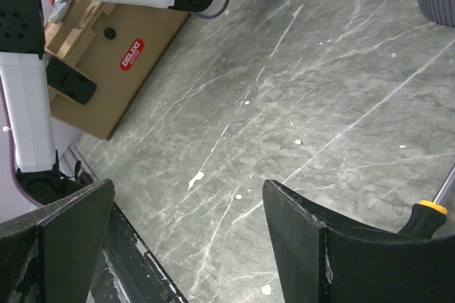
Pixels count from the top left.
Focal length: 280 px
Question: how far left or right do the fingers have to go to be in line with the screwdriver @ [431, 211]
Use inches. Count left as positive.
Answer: -6.8

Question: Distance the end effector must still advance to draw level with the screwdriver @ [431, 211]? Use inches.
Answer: 0.4

